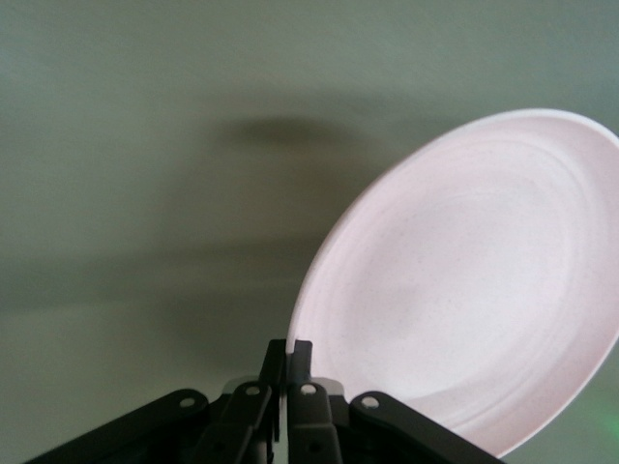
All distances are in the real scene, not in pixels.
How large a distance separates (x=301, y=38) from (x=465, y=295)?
17.5 centimetres

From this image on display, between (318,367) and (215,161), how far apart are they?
140 mm

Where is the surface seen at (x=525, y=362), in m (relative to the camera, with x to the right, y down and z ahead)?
(0.121, 0.072, 0.212)

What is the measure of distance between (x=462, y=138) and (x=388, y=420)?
106mm

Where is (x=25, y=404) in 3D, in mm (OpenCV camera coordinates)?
(-195, 114, 253)

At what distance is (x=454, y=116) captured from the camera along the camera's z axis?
0.899ft

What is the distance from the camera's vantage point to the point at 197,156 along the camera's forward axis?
23.1 cm

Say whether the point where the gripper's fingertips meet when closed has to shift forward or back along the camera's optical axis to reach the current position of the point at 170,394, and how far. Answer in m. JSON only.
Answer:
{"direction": "back", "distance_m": 0.050}

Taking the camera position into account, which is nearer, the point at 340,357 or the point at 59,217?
the point at 340,357

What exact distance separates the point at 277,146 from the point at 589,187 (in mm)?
170

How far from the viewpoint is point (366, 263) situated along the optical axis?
16.5cm

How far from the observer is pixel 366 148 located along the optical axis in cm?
26.2

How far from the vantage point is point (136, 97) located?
0.21m

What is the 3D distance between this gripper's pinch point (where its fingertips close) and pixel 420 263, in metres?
0.08

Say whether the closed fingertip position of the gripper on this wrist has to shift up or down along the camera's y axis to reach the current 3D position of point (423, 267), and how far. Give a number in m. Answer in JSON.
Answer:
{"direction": "up", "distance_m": 0.048}

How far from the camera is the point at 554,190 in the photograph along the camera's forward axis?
0.559ft

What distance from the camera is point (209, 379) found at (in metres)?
0.29

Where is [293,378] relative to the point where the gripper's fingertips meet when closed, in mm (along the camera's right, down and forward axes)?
(4, -13, -34)

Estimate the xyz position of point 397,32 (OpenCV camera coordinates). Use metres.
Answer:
(0.055, -0.132, 0.241)

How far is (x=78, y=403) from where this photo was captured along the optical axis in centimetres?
26.4

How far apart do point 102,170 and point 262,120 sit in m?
0.10

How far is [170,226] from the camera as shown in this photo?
241mm

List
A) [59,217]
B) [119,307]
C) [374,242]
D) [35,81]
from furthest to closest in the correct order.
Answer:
[119,307] > [59,217] > [35,81] > [374,242]

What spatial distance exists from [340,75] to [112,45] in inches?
5.18

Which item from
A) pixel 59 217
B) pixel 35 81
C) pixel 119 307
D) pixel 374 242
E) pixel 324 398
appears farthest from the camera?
pixel 119 307

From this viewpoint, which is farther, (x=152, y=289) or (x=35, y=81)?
(x=152, y=289)

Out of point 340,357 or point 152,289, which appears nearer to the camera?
point 340,357
